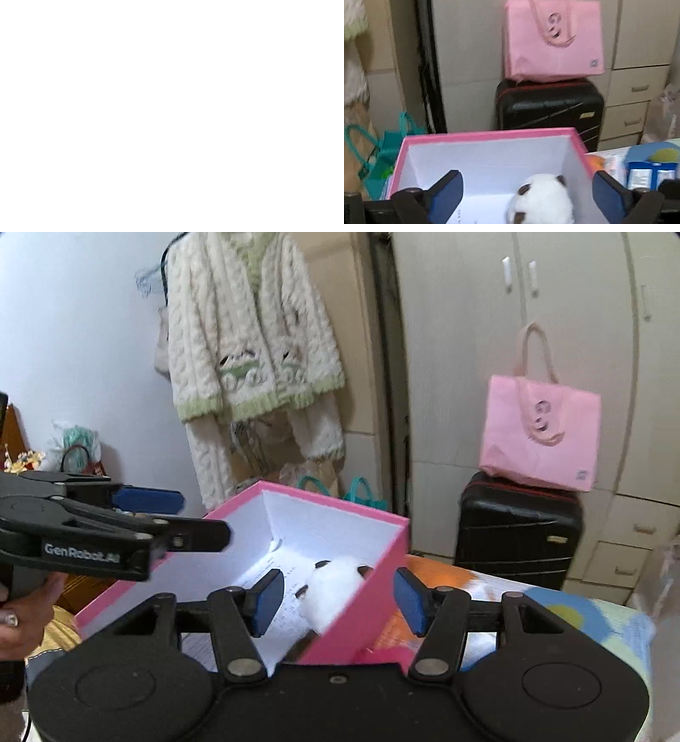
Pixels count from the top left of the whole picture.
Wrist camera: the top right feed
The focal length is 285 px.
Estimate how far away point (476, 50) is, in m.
0.985
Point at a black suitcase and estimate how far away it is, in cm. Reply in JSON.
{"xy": [550, 110], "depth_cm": 91.3}
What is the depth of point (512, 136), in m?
0.341
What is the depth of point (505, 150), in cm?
34.7
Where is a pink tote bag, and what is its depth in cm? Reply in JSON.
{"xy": [552, 42], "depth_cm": 90.9}
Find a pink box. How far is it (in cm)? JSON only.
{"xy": [482, 136], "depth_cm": 33.7}
